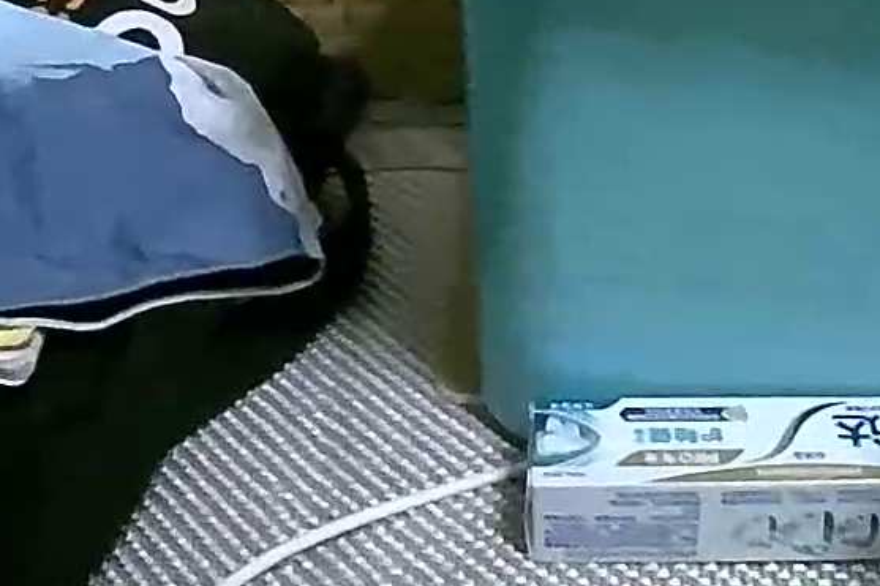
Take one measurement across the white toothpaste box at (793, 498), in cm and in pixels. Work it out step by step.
Actual size ~ 3.7 cm
Opposite edges: (793, 397), (793, 561)
Apparent size = 561 - 397 = 164 px
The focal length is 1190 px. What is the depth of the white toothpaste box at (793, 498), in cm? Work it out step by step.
Distance = focal length * actual size / apparent size = 1190 * 3.7 / 164 = 26.8 cm
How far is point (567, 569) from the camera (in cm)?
26.0
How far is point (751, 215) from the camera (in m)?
0.237
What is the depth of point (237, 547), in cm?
25.7
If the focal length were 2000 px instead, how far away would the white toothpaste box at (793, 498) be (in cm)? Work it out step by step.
Distance = focal length * actual size / apparent size = 2000 * 3.7 / 164 = 45.1 cm
